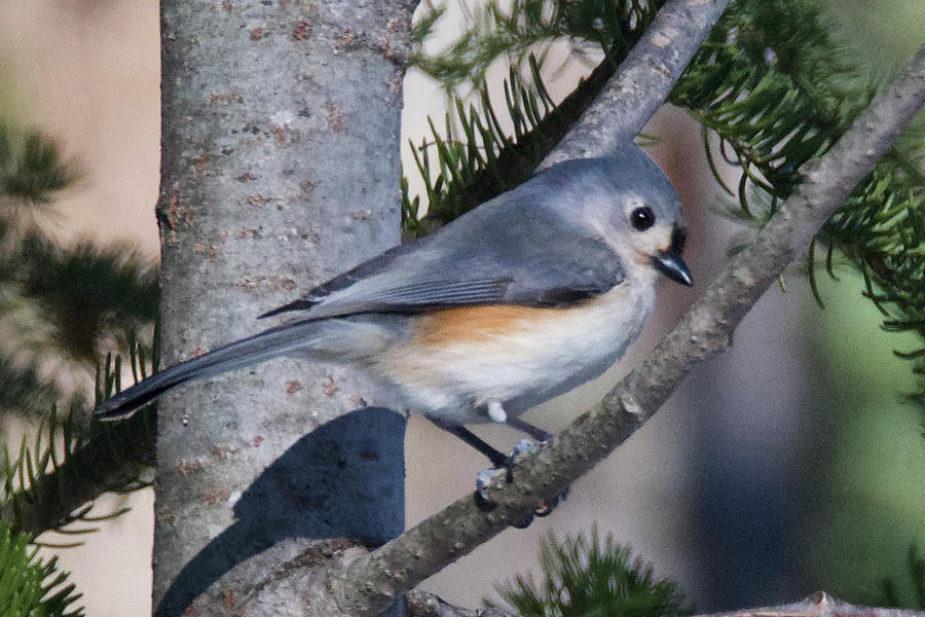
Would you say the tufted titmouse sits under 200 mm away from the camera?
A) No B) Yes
A
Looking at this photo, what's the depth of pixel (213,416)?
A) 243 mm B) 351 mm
B
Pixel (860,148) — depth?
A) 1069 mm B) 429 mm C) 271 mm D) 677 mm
C
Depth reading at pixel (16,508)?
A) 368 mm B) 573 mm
A
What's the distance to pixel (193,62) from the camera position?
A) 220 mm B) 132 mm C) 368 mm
C
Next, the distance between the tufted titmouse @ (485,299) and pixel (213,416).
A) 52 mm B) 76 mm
B
